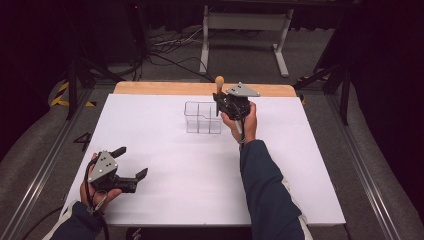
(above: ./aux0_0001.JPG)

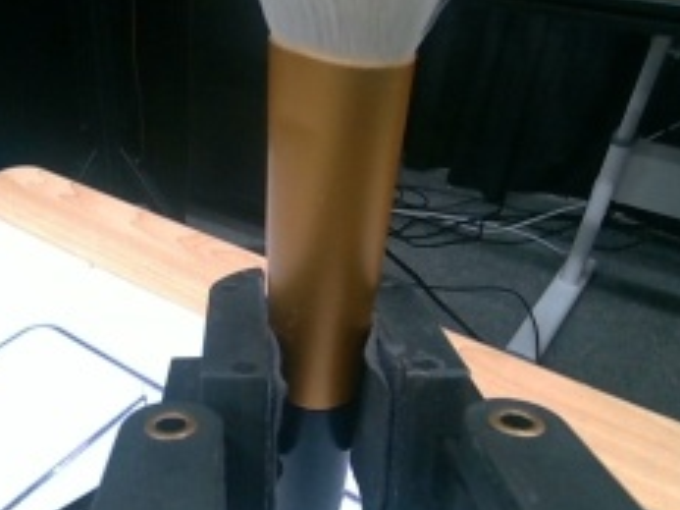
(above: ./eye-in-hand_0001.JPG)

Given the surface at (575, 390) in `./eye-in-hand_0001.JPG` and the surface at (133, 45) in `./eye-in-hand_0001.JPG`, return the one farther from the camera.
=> the surface at (133, 45) in `./eye-in-hand_0001.JPG`
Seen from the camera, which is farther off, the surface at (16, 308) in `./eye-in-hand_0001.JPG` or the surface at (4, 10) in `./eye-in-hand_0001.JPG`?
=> the surface at (4, 10) in `./eye-in-hand_0001.JPG`
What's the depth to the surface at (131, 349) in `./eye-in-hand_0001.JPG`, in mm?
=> 327 millimetres
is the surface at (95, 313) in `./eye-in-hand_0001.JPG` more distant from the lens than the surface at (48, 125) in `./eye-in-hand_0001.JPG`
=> nope
